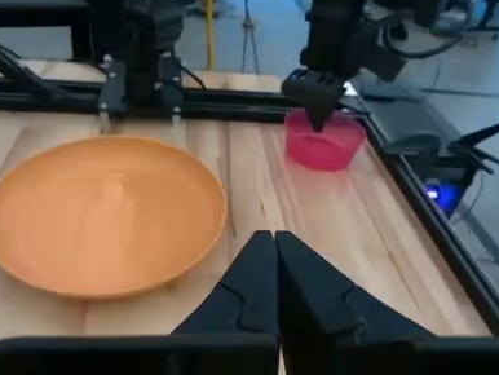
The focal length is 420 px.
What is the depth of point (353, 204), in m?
0.54
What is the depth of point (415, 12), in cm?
38.9
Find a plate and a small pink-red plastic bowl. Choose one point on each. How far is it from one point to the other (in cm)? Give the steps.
Plate: pixel (104, 214), depth ≈ 46.7 cm
Small pink-red plastic bowl: pixel (325, 149), depth ≈ 58.2 cm
Gap in the image plane ≈ 28.0 cm
Depth gap = 58.2 − 46.7 = 11.5 cm
Straight-line distance = √(gap in the image plane² + depth gap²) = √(28.0² + 11.5²) = 30.3 cm
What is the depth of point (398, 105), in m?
1.20
